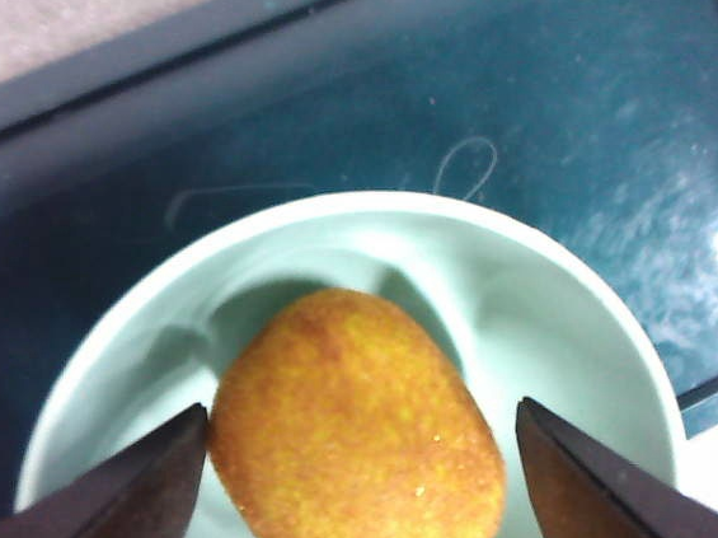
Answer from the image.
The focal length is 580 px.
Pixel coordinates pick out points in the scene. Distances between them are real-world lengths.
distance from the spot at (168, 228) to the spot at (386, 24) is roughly 8 centimetres
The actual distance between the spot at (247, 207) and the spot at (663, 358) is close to 13 centimetres.
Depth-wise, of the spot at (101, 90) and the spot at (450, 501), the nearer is the spot at (450, 501).
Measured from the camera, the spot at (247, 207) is 15 centimetres away.
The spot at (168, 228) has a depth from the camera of 15 centimetres.
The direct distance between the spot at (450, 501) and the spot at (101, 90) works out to 13 centimetres.
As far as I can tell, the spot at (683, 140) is 17 centimetres from the camera.
